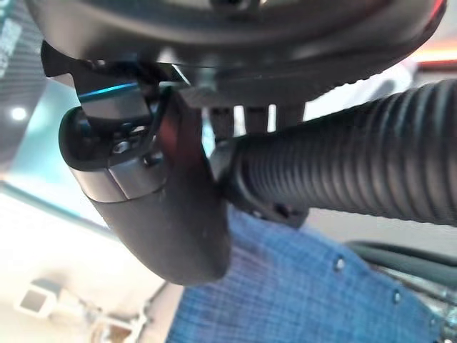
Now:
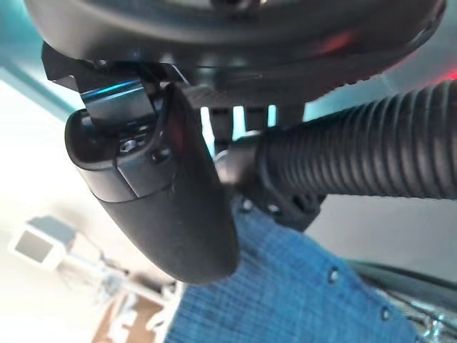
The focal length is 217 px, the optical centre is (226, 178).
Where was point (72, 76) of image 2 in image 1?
on the gripper
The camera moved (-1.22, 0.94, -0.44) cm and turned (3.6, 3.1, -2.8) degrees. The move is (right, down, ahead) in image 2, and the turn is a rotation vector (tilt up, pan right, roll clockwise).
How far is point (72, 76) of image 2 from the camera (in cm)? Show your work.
Match in image 1: it moves with the camera, so can't triangulate
Estimated depth: about 5.3 cm
